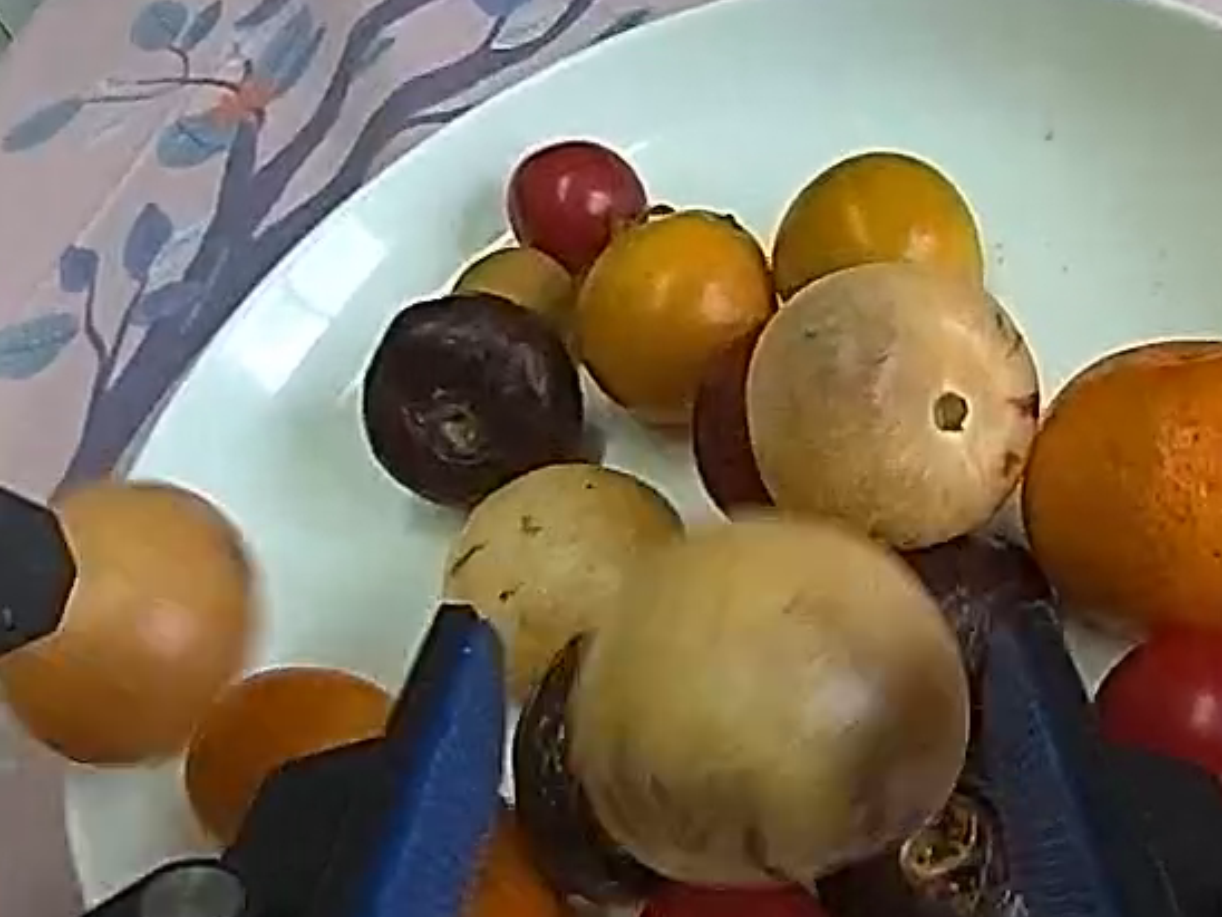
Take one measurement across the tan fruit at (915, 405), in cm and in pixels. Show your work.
Real size ≈ 4.0 cm
Endpoints: (753, 348), (1029, 446)
Apparent size = sqrt((1029 - 753)^2 + (446 - 348)^2) = 293 px
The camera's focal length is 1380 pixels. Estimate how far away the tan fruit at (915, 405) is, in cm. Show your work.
Distance from the camera = focal length * real size / apparent size = 1380 * 4.0 / 293 = 18.8 cm
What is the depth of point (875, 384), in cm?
17.9
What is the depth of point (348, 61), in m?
0.418
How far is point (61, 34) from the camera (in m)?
0.541
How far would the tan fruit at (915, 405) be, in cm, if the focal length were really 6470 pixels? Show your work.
Distance from the camera = focal length * real size / apparent size = 6470 * 4.0 / 293 = 88.3 cm
